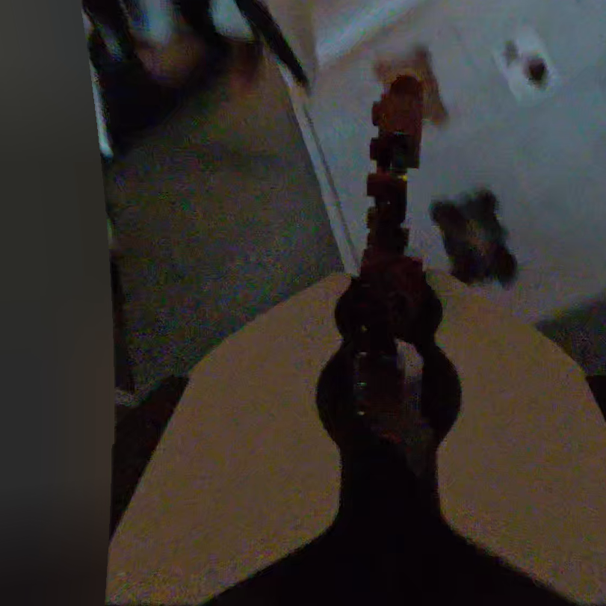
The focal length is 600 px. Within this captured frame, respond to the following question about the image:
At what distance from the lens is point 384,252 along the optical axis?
0.125 m

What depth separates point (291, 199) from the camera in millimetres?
343

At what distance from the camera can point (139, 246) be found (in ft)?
1.326

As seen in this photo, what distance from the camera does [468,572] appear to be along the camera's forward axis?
6.6cm

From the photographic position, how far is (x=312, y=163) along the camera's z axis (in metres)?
0.341

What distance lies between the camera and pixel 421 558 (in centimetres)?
23.7

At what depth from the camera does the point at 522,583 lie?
0.201ft
